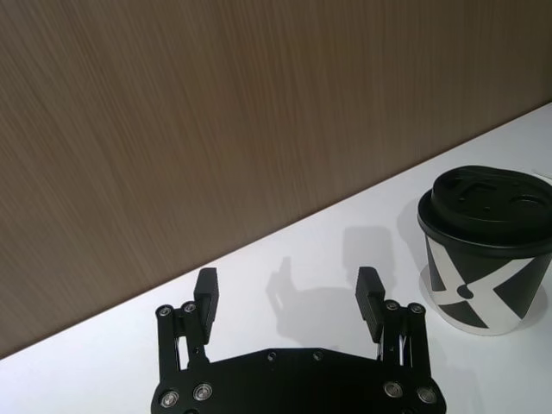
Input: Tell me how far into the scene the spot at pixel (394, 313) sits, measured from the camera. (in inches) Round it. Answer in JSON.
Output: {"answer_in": 6}
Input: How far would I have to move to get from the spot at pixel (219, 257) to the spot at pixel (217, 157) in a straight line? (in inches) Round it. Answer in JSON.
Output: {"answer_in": 5}
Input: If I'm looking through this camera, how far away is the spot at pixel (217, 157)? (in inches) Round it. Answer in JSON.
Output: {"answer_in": 14}
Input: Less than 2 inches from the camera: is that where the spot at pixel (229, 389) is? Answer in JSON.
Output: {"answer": false}
